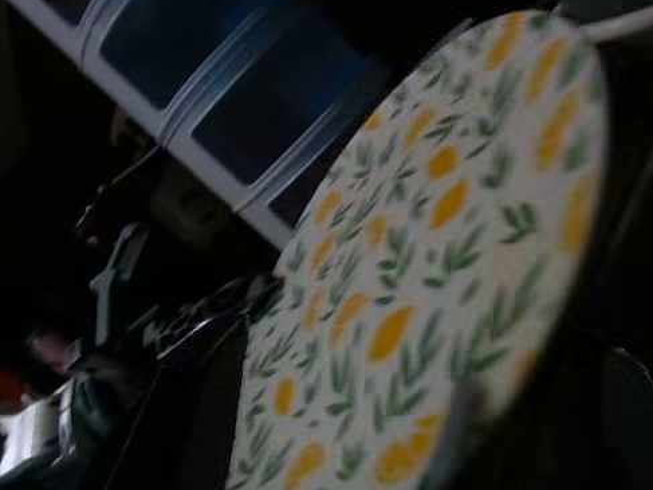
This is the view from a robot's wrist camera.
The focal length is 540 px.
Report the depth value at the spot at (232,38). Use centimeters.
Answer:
51.2
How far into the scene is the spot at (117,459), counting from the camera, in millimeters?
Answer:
70
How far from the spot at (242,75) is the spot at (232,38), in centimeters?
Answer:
3.4
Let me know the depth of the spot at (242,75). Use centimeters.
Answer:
52.1
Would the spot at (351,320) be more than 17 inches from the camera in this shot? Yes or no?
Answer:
No
